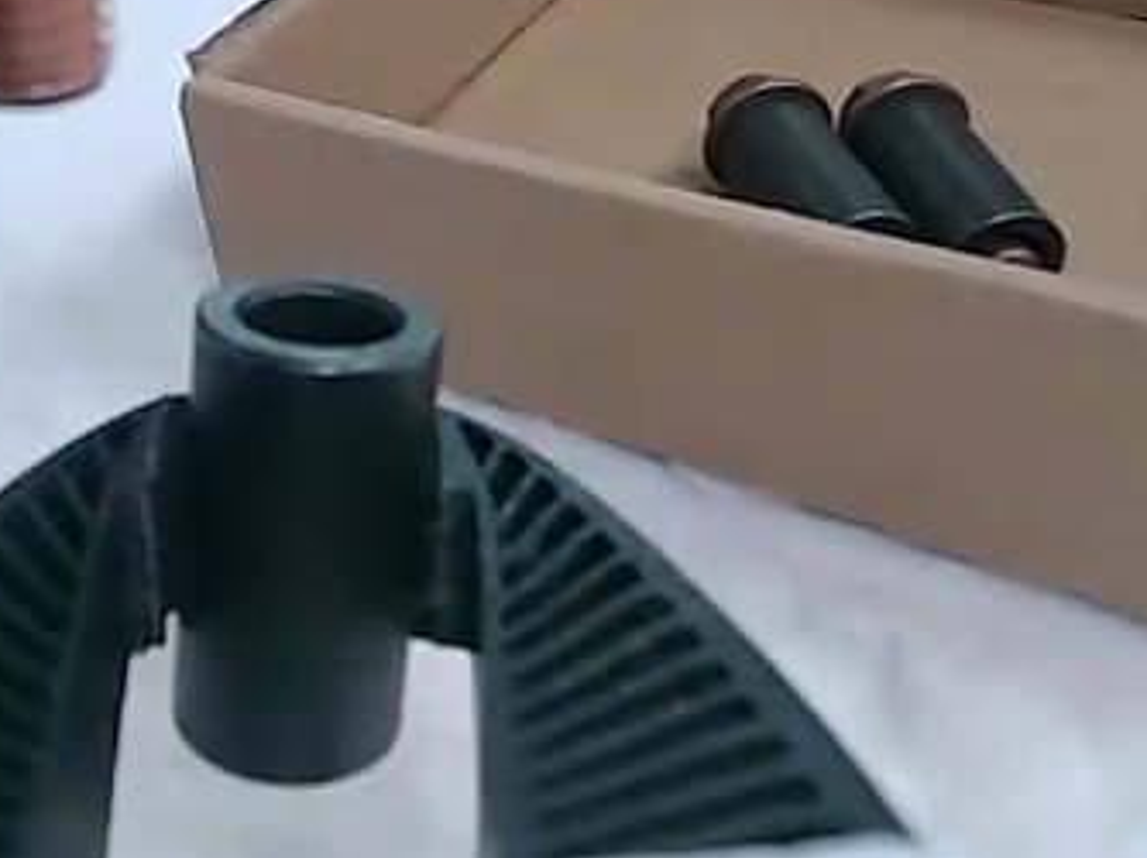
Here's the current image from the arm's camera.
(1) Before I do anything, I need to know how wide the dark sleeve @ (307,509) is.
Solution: 25 millimetres
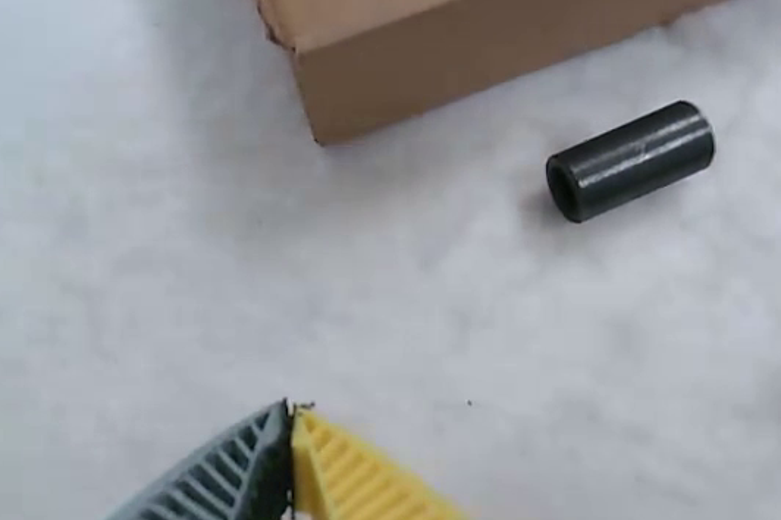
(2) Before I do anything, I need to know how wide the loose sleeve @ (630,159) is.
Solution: 17 millimetres
